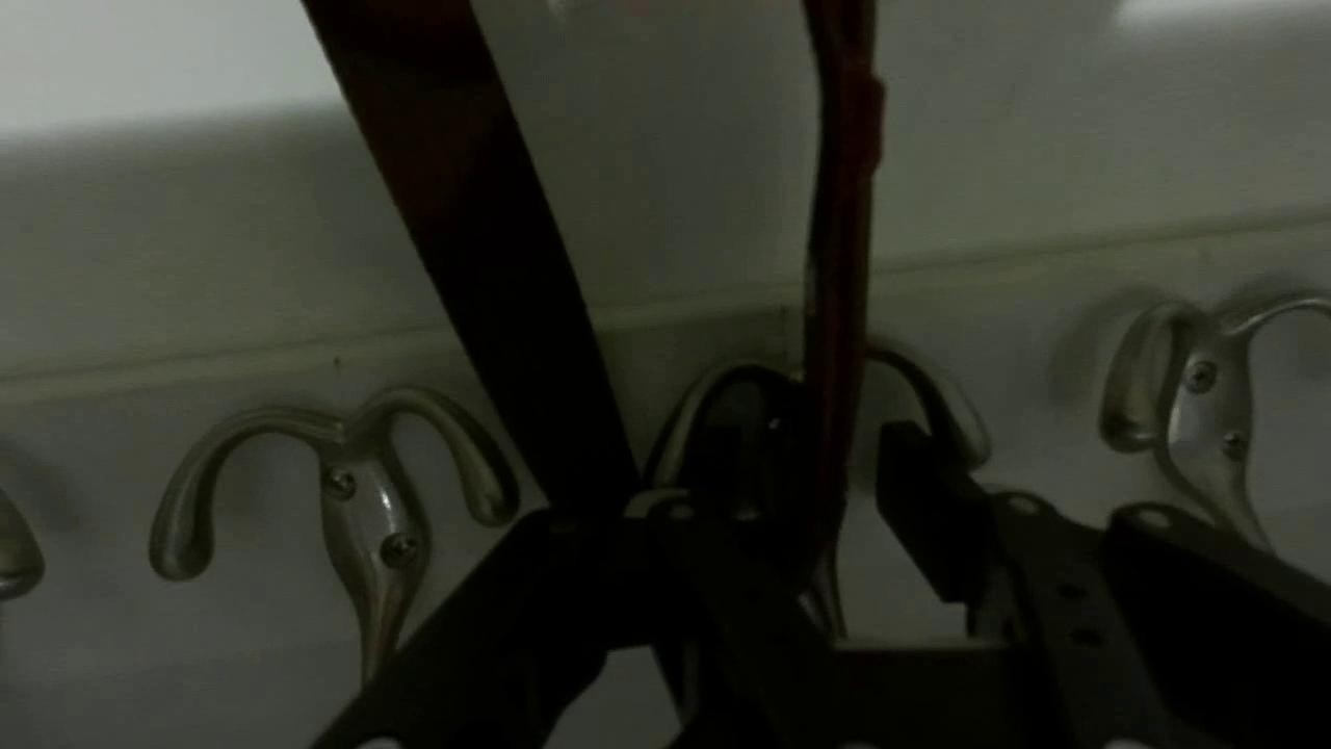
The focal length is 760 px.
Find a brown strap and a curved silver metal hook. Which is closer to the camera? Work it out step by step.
Brown strap: at (515, 334), depth ≈ 14.1 cm
Curved silver metal hook: at (376, 532), depth ≈ 16.4 cm
Depths: 14.1 < 16.4
Closer: brown strap
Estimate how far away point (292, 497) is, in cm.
16.4
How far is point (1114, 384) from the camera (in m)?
0.158
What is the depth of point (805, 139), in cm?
17.5
